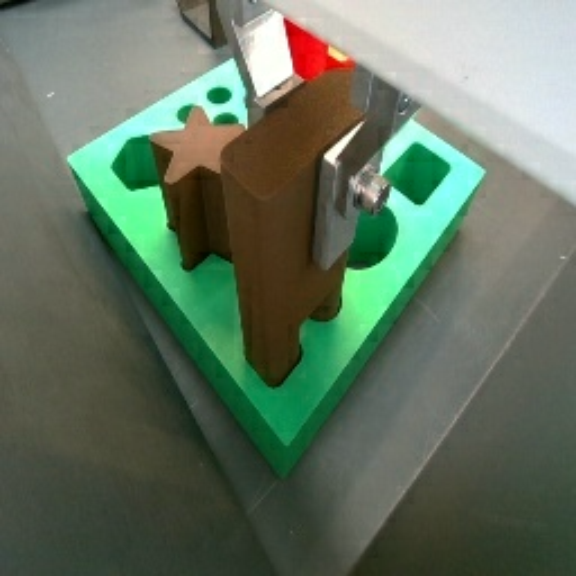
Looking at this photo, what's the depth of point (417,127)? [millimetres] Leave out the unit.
300
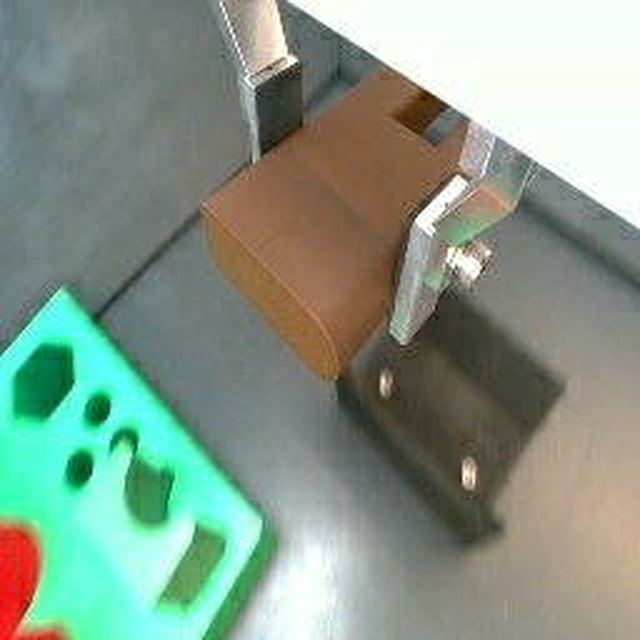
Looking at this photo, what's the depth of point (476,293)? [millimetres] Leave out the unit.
338
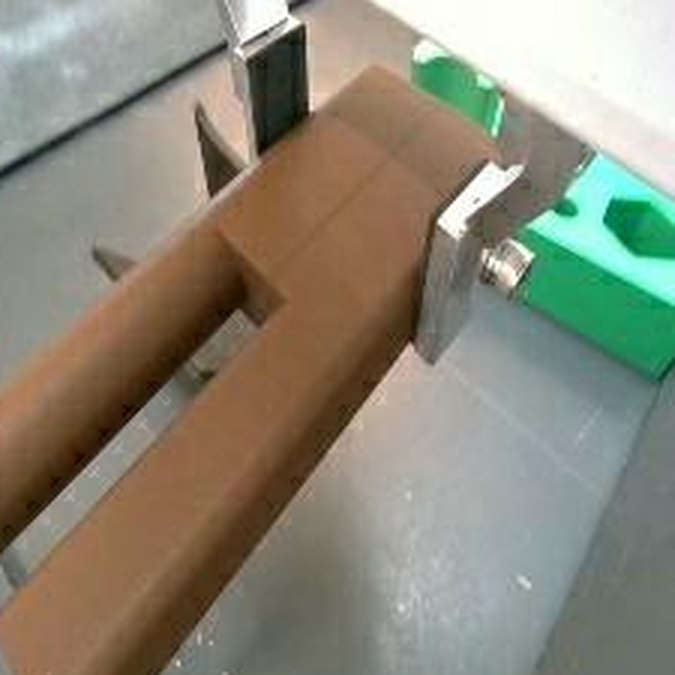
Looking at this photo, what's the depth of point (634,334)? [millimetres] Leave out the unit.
310
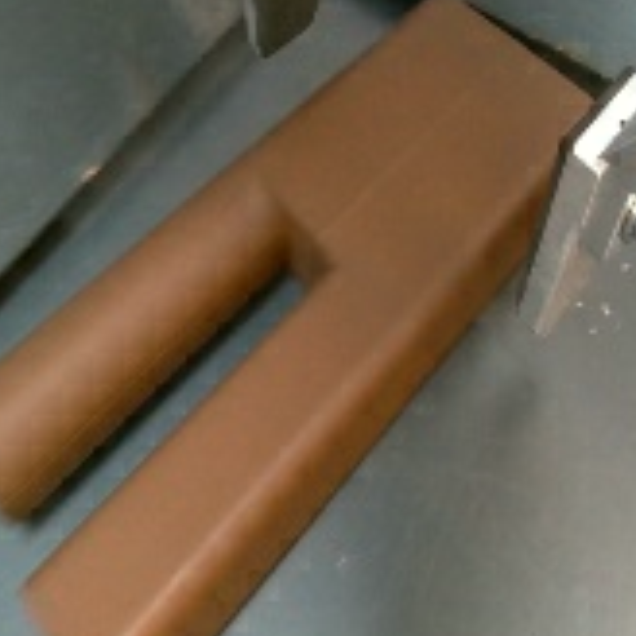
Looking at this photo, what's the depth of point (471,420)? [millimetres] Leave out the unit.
142
